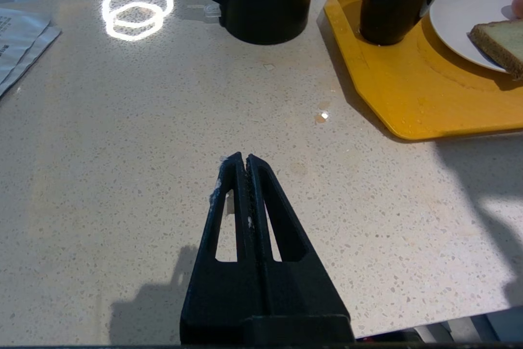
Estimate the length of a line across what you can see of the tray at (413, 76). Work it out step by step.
Actual size ≈ 26.2 cm
Edge pixels: (327, 18), (493, 131)
Apparent size = √((493 − 327)² + (131 − 18)²) = 201 px
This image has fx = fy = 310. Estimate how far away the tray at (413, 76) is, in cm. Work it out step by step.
Distance from the camera = focal length × actual size / apparent size = 310 × 26.2 / 201 = 40.4 cm
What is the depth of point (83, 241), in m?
0.345
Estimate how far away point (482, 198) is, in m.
0.346
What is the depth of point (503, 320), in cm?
29.0
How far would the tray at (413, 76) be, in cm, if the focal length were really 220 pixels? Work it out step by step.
Distance from the camera = focal length × actual size / apparent size = 220 × 26.2 / 201 = 28.7 cm
